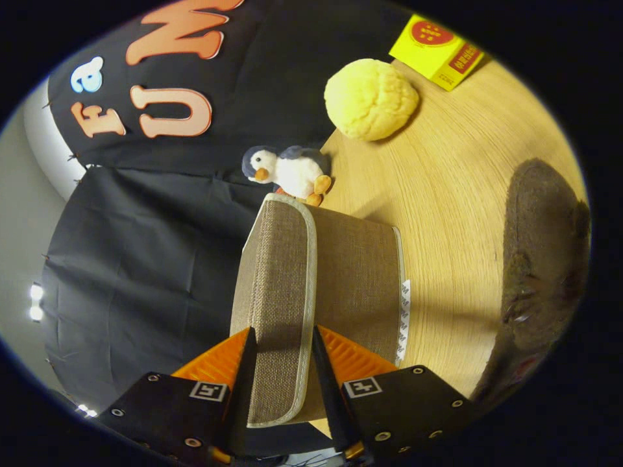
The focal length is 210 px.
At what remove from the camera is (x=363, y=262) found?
213 mm

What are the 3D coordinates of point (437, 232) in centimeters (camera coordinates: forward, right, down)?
(20.8, 14.0, -0.3)

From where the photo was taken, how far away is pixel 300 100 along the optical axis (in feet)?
1.634

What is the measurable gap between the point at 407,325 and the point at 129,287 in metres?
1.030

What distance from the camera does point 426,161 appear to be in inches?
9.25

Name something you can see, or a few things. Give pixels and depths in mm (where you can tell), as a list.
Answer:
- yellow carton [439, 49]
- storage box [357, 285]: 198 mm
- yellow ball [370, 98]: 221 mm
- plush penguin [293, 171]: 456 mm
- shoe [542, 259]
- table [445, 187]: 204 mm

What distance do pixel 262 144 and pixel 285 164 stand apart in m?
0.358

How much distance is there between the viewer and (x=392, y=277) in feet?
0.735

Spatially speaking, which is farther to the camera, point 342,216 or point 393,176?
point 393,176

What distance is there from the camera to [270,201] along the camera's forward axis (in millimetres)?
189

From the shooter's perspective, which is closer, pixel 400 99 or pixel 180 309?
pixel 400 99

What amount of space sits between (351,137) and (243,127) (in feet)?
1.634

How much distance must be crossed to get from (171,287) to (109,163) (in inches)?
35.67

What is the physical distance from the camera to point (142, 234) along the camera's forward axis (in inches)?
29.60

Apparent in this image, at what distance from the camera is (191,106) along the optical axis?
0.488 meters

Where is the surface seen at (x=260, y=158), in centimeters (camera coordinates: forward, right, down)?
(43.8, -10.8, -19.2)

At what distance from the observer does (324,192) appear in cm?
50.0
